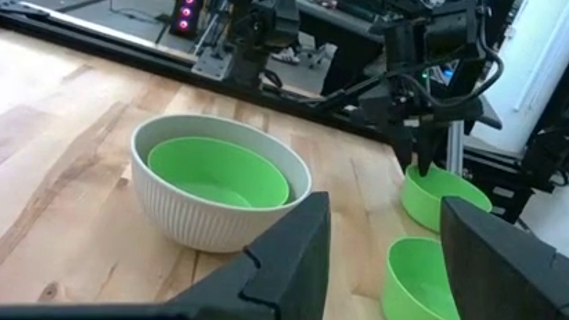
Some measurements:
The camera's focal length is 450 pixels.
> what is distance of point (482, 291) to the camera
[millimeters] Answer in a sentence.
Point (482, 291) has a depth from the camera of 78 millimeters.
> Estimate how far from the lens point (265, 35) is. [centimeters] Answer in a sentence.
The z-distance from the camera to point (265, 35) is 70.2 centimeters.
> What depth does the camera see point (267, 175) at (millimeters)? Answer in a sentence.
Point (267, 175) lies at roughly 442 millimeters from the camera.
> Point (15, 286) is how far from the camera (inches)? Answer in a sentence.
From where the picture was taken, point (15, 286) is about 12.3 inches away.
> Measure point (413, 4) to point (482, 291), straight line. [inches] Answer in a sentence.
Point (482, 291) lies at a distance from point (413, 4) of about 20.6 inches.
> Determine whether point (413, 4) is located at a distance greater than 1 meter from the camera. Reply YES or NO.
NO
